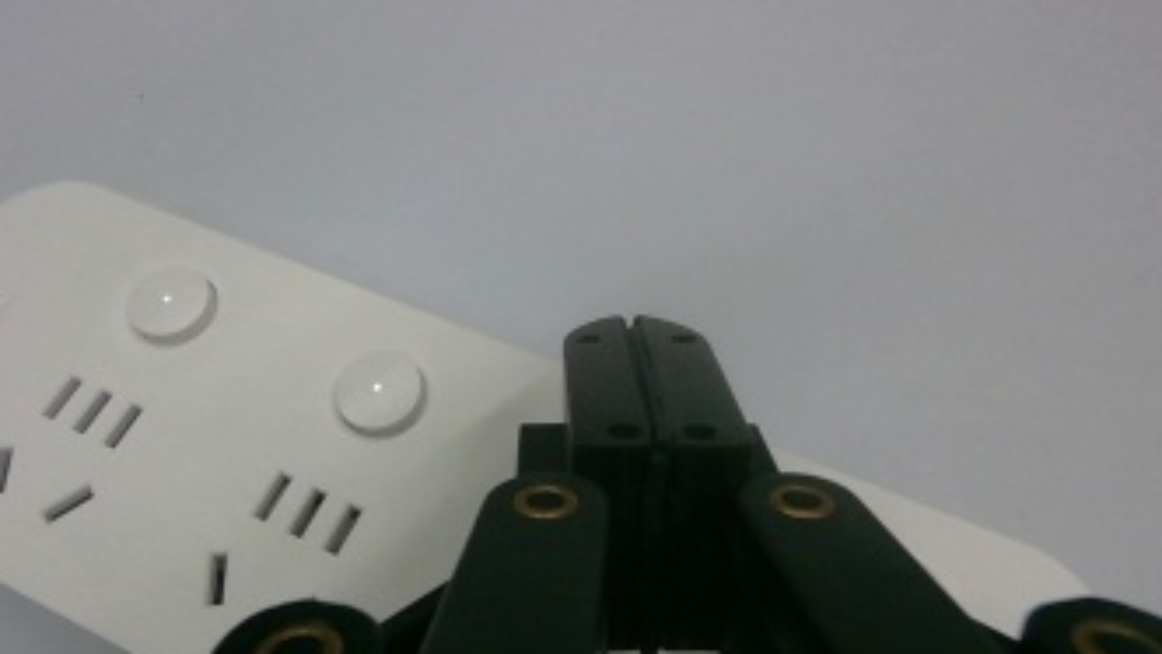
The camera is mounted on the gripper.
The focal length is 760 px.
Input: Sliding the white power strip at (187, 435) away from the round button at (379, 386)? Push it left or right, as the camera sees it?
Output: left
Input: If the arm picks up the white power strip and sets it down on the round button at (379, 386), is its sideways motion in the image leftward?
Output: no
